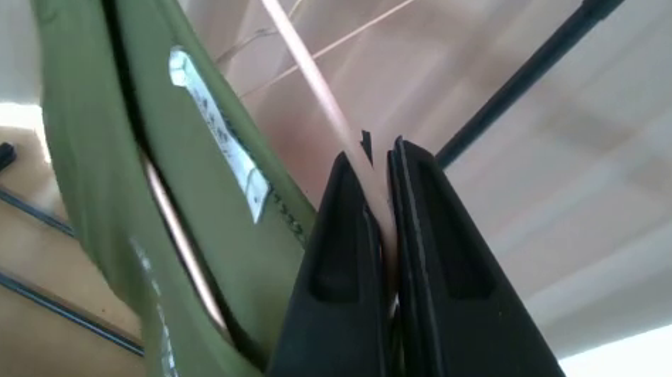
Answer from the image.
[request] Estimate the distance from the camera to the surface at (2, 247).
[reply] Approx. 98.9 centimetres.
[request] Estimate the distance from the camera to the surface at (48, 264).
[reply] Approx. 101.6 centimetres.
[request] Estimate the distance from the camera to the surface at (13, 166).
[reply] Approx. 106.8 centimetres.
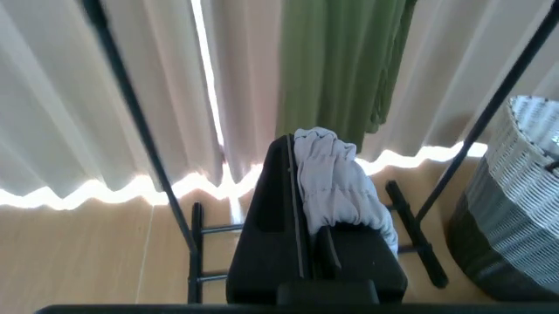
[request] Estimate the distance from the camera to the surface at (289, 76).
[reply] Approx. 74.3 centimetres.
[request] Estimate the distance from the camera to the surface at (224, 56).
[reply] Approx. 69.2 centimetres.
[request] Estimate the distance from the camera to the surface at (232, 228).
[reply] Approx. 97.2 centimetres.
